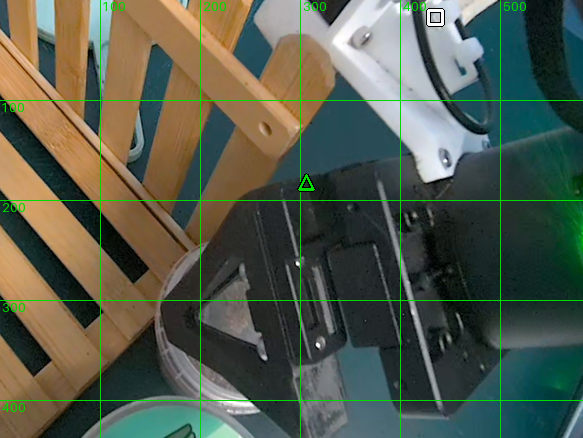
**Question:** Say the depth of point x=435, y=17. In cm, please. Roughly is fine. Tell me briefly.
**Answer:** Looks like 18 cm.

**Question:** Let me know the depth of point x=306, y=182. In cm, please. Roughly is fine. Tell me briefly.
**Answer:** Approximately 17 cm.

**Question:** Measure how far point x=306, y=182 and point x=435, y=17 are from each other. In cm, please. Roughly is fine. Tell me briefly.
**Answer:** roughly 7 cm

